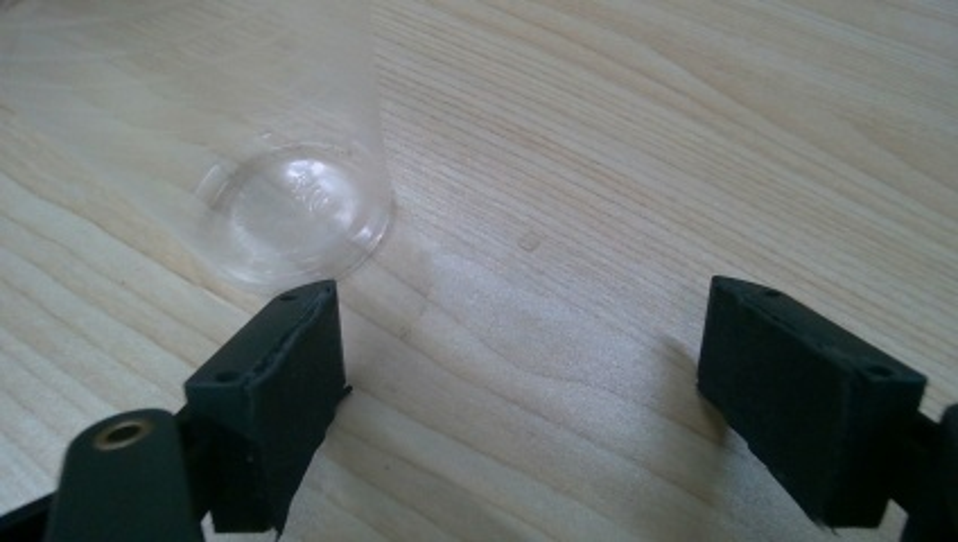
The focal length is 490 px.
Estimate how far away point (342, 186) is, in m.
0.127
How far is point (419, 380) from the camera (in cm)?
10.3
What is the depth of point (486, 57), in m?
0.154
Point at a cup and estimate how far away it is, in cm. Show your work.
Position in the image: (204, 98)
Edges: (57, 146), (380, 146)
Apparent span = 380 - 57 = 323 px
Real span ≈ 9.1 cm
Depth = focal length × real span / apparent span = 490 × 9.1 / 323 = 13.8 cm
